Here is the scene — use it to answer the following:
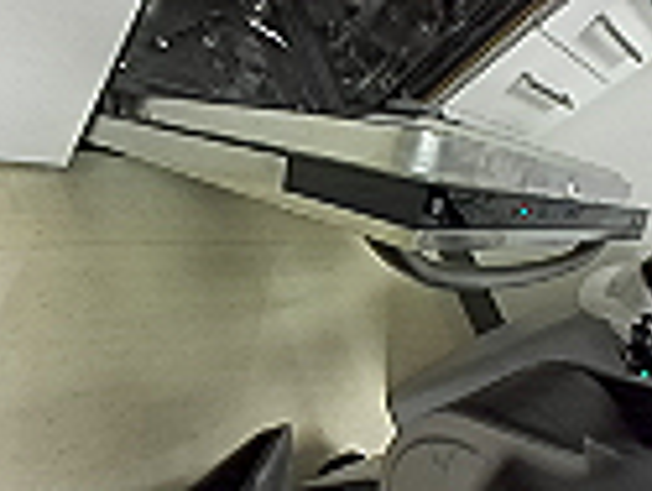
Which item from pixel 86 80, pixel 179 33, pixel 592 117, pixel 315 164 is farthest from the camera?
pixel 592 117

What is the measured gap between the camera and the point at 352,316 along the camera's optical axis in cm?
120.9

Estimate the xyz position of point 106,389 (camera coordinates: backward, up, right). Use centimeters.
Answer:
(-79.9, -23.4, -35.4)

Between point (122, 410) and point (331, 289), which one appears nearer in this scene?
point (122, 410)

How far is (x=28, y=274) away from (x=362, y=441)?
0.725 m

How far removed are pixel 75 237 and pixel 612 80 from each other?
3.886 feet

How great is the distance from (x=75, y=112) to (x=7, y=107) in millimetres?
85

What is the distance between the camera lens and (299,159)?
400 mm

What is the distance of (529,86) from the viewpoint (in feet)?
3.730

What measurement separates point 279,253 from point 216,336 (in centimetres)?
27.9

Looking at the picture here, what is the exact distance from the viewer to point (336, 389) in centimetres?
107.0

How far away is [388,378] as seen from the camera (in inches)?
46.71

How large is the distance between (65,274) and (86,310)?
0.073 m

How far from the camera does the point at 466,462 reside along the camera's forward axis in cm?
30.6

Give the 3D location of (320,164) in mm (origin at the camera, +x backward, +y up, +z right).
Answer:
(-380, 65, -4)

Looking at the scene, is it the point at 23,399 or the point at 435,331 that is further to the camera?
the point at 435,331

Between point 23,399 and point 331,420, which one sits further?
point 331,420

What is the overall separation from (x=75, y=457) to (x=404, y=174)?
2.285 ft

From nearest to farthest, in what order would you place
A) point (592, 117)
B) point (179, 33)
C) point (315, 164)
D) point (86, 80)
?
point (315, 164) < point (86, 80) < point (179, 33) < point (592, 117)

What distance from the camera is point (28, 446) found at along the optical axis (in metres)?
0.715

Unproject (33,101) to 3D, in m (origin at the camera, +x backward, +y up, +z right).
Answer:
(-0.725, 0.210, -0.425)

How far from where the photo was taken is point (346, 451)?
3.312ft

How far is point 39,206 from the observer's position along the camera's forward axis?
0.862 m
